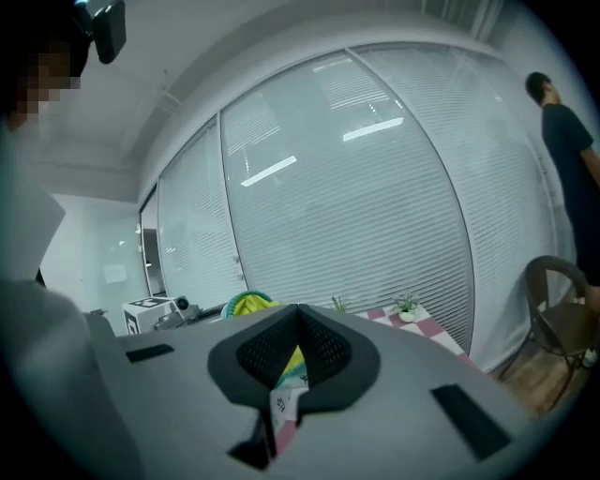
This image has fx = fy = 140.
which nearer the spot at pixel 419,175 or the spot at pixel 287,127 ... the spot at pixel 419,175
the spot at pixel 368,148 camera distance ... 20.6 inches
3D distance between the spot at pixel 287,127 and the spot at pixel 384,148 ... 20.1 inches
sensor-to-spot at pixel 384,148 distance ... 19.7 inches
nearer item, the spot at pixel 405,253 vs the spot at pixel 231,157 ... the spot at pixel 405,253
